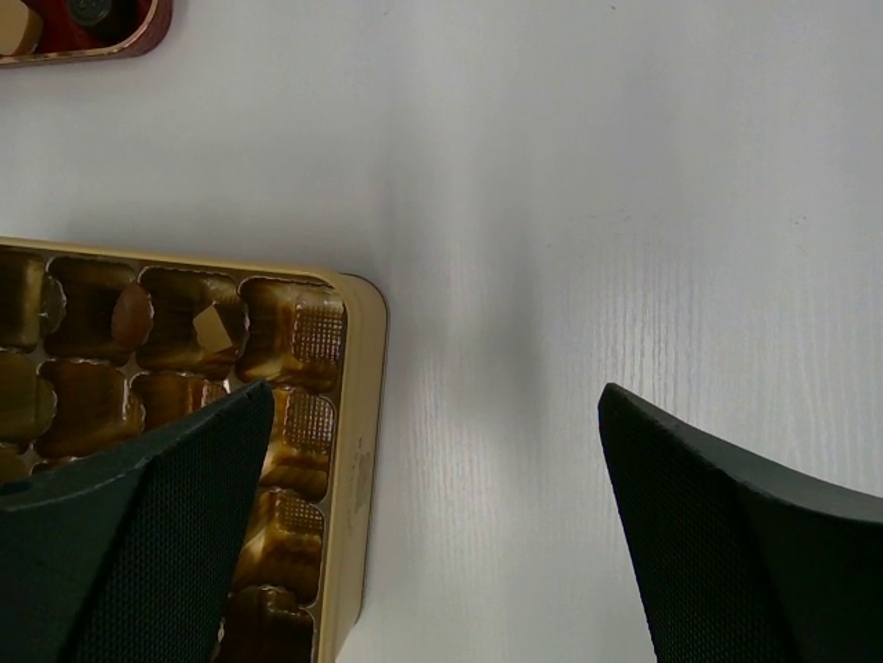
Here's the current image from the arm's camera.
In an unaltered print of this photo, which half, right or left, should you tell a friend to check for the part of the small red rectangular tray at (65, 42)?
1) left
2) right
1)
If you kept only the pixel columns with index below width / 2, would the part of the small red rectangular tray at (65, 42) still be visible?
1) yes
2) no
1)
